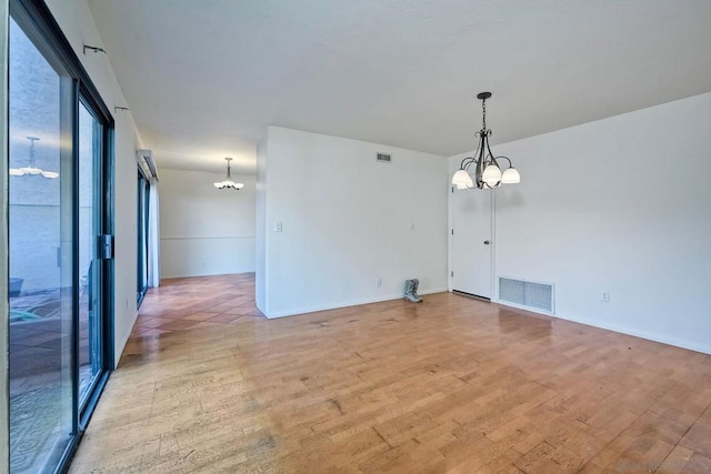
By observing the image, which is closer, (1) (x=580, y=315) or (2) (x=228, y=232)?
(1) (x=580, y=315)

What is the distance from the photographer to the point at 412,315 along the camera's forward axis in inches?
168

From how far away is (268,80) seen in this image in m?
2.78

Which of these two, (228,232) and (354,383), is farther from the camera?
(228,232)

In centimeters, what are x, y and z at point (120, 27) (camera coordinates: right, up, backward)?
(-162, 145, -206)

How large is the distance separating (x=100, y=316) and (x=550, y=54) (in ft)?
14.0

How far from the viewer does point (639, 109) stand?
11.2 feet

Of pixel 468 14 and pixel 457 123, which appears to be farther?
pixel 457 123

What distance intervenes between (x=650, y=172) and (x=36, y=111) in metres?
5.23

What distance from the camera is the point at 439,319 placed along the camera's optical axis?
4.12m

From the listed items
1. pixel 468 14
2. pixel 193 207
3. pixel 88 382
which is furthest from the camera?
pixel 193 207

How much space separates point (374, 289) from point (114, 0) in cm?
431

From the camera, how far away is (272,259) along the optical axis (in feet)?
13.5

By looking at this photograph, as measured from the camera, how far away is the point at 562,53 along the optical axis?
233 cm

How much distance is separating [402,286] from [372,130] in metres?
2.68

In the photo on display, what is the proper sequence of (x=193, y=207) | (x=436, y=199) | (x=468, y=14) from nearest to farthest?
(x=468, y=14) < (x=436, y=199) < (x=193, y=207)

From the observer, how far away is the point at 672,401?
2223 mm

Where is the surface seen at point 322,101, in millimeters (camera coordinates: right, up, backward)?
(-354, 1464, -3236)

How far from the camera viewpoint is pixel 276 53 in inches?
92.4

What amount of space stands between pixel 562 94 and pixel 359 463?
3673mm

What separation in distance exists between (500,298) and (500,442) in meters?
3.48

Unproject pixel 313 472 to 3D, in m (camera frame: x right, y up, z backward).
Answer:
(-0.22, -1.23, -1.56)

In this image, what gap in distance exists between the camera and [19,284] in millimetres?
1240
